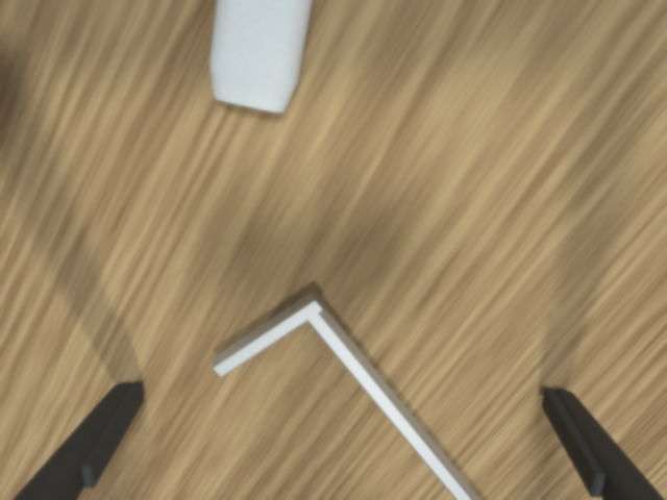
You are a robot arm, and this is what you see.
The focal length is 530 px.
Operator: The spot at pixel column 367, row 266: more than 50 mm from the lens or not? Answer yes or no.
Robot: yes
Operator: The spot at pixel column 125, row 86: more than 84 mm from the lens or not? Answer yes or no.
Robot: yes
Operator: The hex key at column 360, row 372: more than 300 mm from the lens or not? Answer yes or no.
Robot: no
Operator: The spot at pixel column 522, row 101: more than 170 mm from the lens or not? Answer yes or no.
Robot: no
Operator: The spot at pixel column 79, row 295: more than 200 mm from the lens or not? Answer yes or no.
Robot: no
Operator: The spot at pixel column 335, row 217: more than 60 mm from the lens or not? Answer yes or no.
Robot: yes
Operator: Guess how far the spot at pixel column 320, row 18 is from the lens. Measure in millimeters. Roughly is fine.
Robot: Close to 101 mm.
